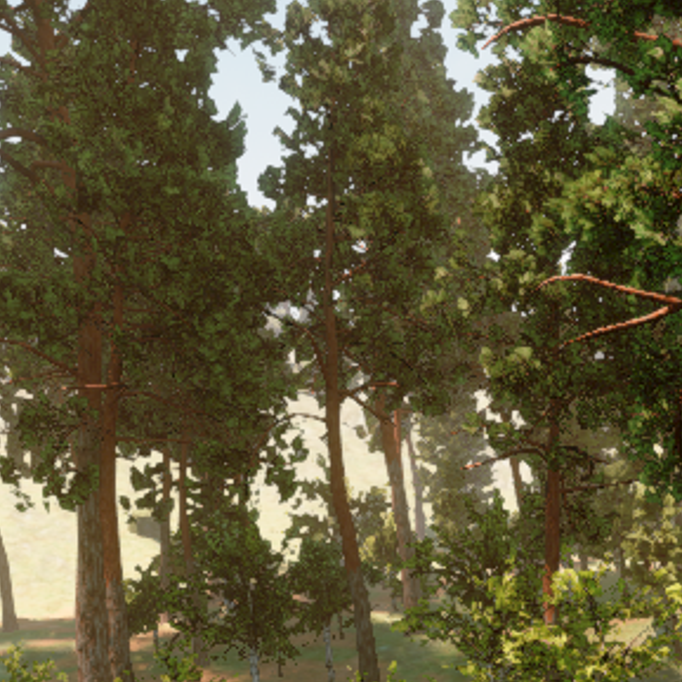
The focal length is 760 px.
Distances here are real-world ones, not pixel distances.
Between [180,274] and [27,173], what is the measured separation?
426 inches

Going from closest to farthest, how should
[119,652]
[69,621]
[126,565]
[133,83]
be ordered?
[119,652] < [133,83] < [69,621] < [126,565]

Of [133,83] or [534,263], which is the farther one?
[133,83]

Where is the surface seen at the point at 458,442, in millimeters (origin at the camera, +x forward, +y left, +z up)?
(70799, -11384, -9842)

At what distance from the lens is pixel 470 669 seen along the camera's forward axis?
21627mm

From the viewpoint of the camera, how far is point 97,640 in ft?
108

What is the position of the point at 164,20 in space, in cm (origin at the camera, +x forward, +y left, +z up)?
(3199, 629, 1137)

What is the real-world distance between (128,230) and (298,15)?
1080cm

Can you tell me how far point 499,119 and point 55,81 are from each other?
1660 centimetres

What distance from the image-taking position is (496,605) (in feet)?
75.2

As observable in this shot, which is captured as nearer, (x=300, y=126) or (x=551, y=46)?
(x=551, y=46)

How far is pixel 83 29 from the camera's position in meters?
30.3

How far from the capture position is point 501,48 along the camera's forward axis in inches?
1013

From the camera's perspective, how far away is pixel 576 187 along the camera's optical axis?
15464 millimetres

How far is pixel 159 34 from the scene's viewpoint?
30.9 metres

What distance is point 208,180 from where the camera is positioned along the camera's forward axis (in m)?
27.9

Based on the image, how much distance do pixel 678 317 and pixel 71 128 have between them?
71.2ft

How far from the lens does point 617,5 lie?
45.2 ft

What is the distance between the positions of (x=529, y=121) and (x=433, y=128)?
71.0ft

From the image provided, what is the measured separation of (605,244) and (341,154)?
16.6 metres

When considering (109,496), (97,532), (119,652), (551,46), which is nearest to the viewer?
(551,46)

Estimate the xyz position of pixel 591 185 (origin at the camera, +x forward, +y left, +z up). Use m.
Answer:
(15.39, -4.98, 2.94)

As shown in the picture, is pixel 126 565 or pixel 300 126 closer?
pixel 300 126
